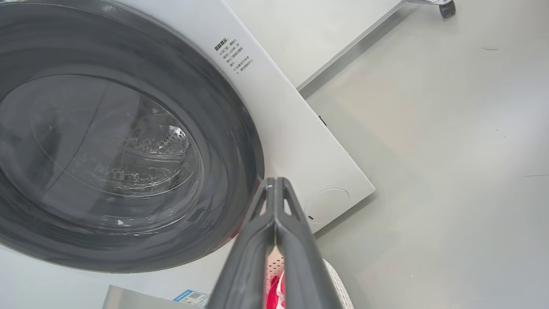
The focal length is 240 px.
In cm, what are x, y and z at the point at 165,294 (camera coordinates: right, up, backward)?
(-28.6, -36.5, -59.2)

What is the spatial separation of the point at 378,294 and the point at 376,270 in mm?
46

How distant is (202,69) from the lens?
0.326 m

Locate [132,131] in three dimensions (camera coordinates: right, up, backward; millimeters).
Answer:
(-238, 39, -411)

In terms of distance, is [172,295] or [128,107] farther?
[172,295]

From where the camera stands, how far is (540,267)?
30.1 cm

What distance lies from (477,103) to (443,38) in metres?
0.338

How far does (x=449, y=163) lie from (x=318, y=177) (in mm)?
293

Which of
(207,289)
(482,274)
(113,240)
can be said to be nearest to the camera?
(482,274)

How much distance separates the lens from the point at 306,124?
1.414 feet

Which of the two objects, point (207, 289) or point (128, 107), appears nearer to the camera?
point (128, 107)

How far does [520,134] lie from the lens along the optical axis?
1.433 feet

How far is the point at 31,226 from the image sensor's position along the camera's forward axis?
40.9 centimetres

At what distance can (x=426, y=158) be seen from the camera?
547mm

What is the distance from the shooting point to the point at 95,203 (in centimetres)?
45.6

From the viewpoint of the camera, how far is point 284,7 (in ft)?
2.862

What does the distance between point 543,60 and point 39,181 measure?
40.52 inches

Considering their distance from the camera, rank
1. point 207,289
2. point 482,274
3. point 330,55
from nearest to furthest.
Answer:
point 482,274, point 207,289, point 330,55

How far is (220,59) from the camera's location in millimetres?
349

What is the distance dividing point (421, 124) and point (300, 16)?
57.9 cm

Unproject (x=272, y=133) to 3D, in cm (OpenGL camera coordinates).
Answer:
(-0.3, 3.6, -42.3)

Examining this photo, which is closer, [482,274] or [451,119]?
[482,274]

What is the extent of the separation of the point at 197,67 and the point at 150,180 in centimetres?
25.6
